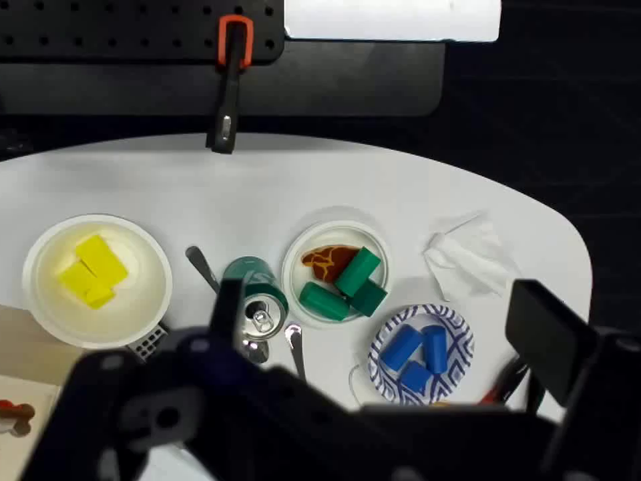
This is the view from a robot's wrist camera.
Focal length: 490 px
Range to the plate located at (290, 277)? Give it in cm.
63.6
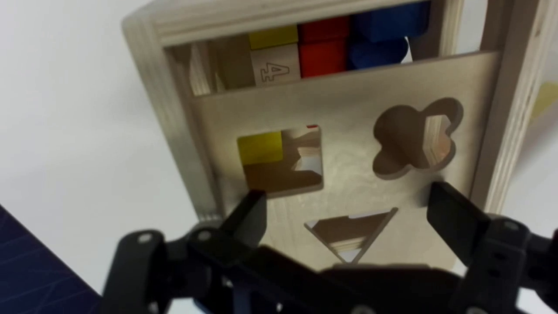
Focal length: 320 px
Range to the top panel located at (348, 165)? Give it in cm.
14.5
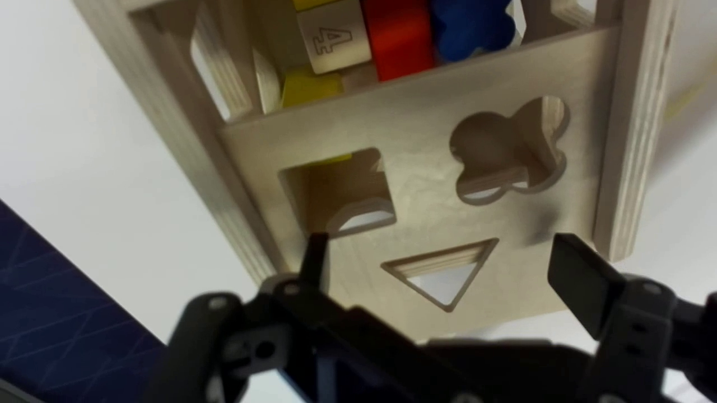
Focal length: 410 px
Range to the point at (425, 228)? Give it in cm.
15.9
